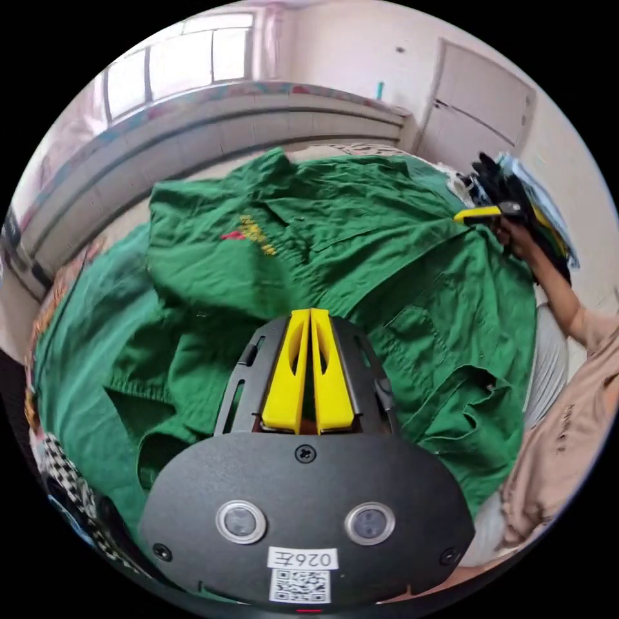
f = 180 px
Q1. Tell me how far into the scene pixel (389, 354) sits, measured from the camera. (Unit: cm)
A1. About 22.1 cm

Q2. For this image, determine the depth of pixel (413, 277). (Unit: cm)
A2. About 27.9 cm

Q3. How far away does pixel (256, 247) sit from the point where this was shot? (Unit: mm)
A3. About 266 mm

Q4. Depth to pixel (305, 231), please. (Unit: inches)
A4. About 11.7 in

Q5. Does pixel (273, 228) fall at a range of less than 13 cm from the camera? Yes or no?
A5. No

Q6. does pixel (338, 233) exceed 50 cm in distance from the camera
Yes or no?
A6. No

